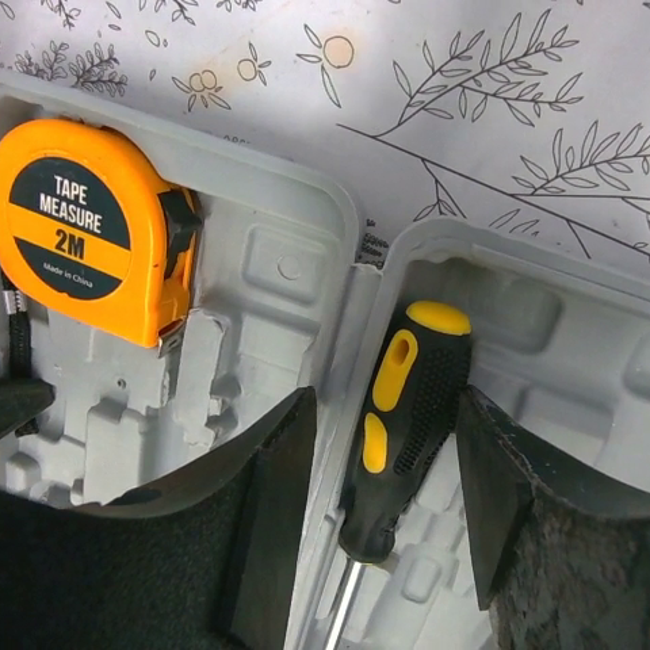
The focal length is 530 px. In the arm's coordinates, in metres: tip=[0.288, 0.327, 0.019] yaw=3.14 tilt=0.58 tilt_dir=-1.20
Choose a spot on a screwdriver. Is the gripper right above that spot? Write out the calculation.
Screwdriver: at (405, 423)
Spot straight below the gripper: (385, 397)
Gap right in the picture ≈ 0.008 m
Gap up in the picture ≈ -0.003 m
Picture right, in the arm's axes = (cos(yaw), sin(yaw)) = (cos(3.14), sin(3.14)) = (-1.000, 0.002)
Picture up, in the arm's axes = (-sin(yaw), cos(yaw)) = (-0.002, -1.000)
Move = gap right × picture right + gap up × picture up = 0.008 × (-1.000, 0.002) + (-0.003) × (-0.002, -1.000) = (-0.008, 0.003) m
Goal = tip + move = (0.288, 0.327) + (-0.008, 0.003) = (0.280, 0.330) m
Distance to move = √((-0.008)² + 0.003²) = 0.009 m
Lined up (within 0.02 m)? 0.009 < 0.02, so yes
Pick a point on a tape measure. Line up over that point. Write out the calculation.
Tape measure: at (92, 233)
Spot straight below the gripper: (385, 397)
Gap right in the picture ≈ -0.082 m
Gap up in the picture ≈ 0.044 m
Picture right, in the arm's axes = (cos(yaw), sin(yaw)) = (cos(3.14), sin(3.14)) = (-1.000, 0.002)
Picture up, in the arm's axes = (-sin(yaw), cos(yaw)) = (-0.002, -1.000)
Move = gap right × picture right + gap up × picture up = -0.082 × (-1.000, 0.002) + 0.044 × (-0.002, -1.000) = (0.082, -0.044) m
Goal = tip + move = (0.288, 0.327) + (0.082, -0.044) = (0.370, 0.283) m
Distance to move = √(0.082² + (-0.044)²) = 0.093 m
Lined up before moving (within 0.02 m)? 0.093 ≥ 0.02, so no
